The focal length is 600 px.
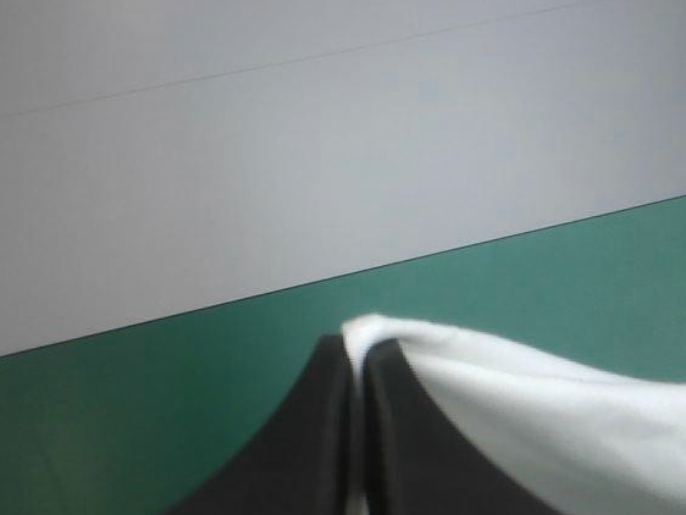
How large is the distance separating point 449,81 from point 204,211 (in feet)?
1.298

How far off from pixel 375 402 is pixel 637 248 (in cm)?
65.1

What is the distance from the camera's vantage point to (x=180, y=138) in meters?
0.812

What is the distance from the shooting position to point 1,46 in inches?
38.32

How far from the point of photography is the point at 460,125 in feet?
2.606

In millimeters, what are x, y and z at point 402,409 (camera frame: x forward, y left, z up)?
(88, -9, -22)

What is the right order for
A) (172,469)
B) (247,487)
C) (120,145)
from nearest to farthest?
(247,487) → (172,469) → (120,145)

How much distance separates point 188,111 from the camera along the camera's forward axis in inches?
33.26

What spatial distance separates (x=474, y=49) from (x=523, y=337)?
48.9 centimetres

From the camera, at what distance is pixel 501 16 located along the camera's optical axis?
0.941m

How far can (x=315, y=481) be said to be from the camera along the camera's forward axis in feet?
0.233

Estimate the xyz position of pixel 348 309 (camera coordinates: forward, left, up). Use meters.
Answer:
(0.640, -0.006, -0.054)

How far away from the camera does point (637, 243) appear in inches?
26.09

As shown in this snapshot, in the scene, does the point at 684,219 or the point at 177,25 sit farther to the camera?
the point at 177,25

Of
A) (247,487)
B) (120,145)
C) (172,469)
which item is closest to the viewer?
(247,487)

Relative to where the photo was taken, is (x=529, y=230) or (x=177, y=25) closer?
(x=529, y=230)

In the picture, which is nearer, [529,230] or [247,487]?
[247,487]

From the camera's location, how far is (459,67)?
2.851 ft

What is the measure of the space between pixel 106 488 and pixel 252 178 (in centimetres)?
37.6

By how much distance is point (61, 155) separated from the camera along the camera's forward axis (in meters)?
0.807

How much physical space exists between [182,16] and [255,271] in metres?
0.558

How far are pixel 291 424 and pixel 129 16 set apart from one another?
107.5 cm

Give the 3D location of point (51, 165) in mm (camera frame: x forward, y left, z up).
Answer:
(796, 379, 121)
